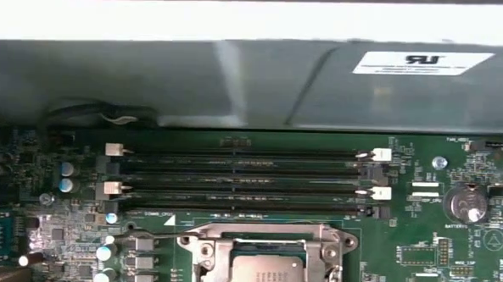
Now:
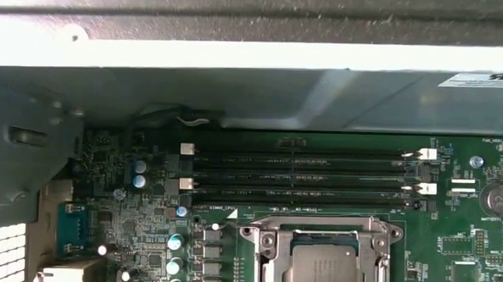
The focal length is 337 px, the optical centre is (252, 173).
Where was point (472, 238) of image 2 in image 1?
[435, 247]
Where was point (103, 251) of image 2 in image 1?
[24, 262]
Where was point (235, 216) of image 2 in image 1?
[172, 223]
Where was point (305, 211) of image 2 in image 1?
[250, 217]
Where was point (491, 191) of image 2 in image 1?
[455, 196]
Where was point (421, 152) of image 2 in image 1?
[374, 152]
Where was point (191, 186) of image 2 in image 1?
[118, 191]
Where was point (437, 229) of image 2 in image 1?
[396, 237]
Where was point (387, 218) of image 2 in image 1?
[340, 225]
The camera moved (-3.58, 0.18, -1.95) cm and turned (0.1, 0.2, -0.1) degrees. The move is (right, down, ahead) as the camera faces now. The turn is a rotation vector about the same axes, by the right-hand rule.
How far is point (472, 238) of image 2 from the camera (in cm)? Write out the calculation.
Match in image 1: (435, 247)
Lens distortion: small
With the camera's turn undone = (435, 247) rotated by (-0.1, -0.2, 0.1) degrees = (433, 248)
Disparity in x = 433 - 472 = -39 px
Pixels from centre = 433 - 252 = 181 px
Depth = (focal length · move right - pixels from centre · move ahead) / disparity = (337 · (-3.58) - 181 · (-1.95)) / (-39) = (-1206.46 - (-352.95)) / (-39) = -853.51 / (-39) = 21.9 cm
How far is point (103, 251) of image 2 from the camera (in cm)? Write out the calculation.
Match in image 1: (24, 262)
Lens distortion: small
With the camera's turn undone = (24, 262) rotated by (-0.1, -0.2, 0.1) degrees = (22, 262)
Disparity in x = 22 - 103 = -81 px
Pixels from centre = 22 - 252 = -230 px
Depth = (focal length · move right - pixels from centre · move ahead) / disparity = (337 · (-3.58) - (-230) · (-1.95)) / (-81) = (-1206.46 - 448.5) / (-81) = -1654.96 / (-81) = 20.4 cm
